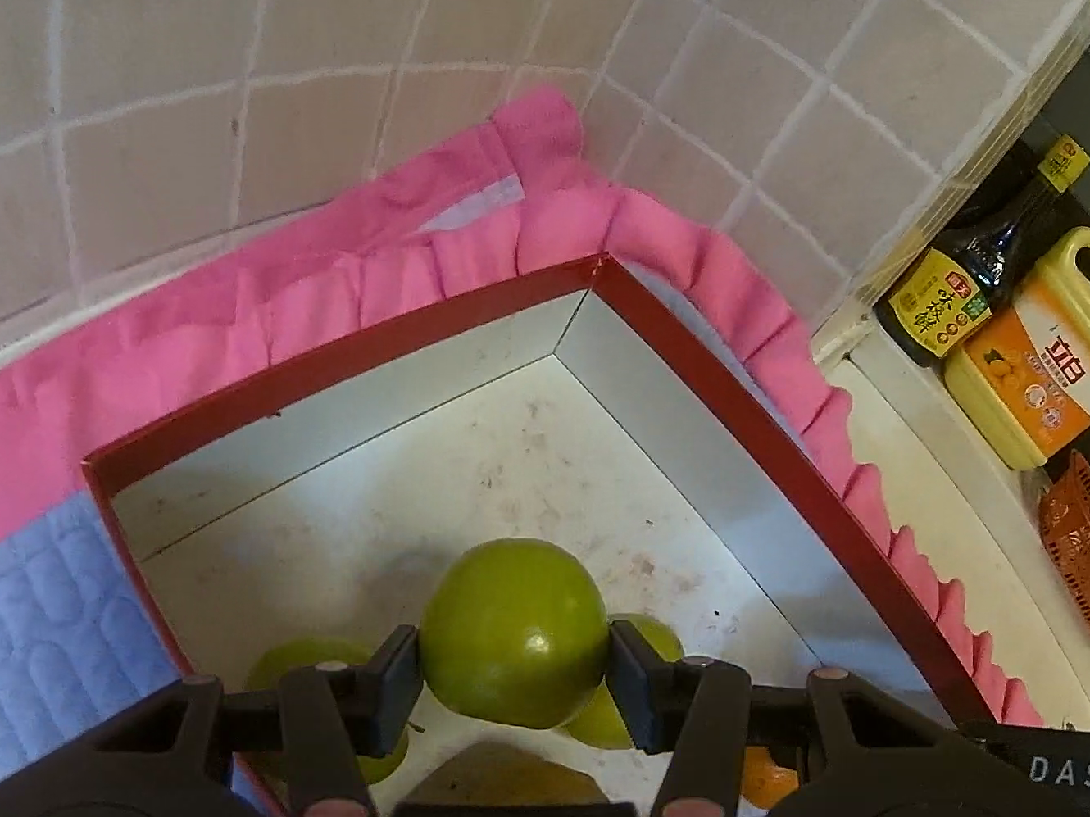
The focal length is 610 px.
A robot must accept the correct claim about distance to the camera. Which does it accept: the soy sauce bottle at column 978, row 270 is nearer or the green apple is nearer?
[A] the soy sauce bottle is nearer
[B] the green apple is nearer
[B] the green apple is nearer

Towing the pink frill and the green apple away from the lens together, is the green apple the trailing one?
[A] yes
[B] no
[A] yes

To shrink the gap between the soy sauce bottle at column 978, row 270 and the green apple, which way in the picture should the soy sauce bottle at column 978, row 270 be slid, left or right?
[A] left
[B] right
[A] left

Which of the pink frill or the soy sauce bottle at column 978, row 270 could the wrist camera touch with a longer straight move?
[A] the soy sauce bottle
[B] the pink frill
[A] the soy sauce bottle

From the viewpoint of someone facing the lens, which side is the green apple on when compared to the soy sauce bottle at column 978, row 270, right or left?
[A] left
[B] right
[B] right

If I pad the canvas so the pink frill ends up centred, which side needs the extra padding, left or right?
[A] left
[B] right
[A] left

